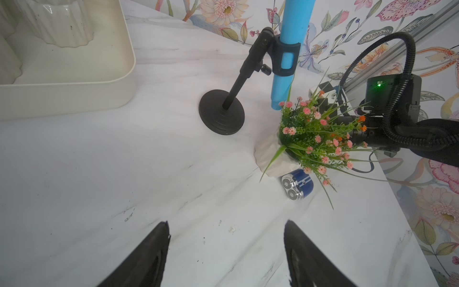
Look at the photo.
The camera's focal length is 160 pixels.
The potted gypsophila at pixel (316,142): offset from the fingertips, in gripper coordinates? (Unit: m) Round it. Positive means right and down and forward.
[+0.14, +0.03, +0.16]
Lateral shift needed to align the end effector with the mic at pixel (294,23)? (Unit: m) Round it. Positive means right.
+0.08
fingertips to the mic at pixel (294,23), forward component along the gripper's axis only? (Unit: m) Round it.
0.18
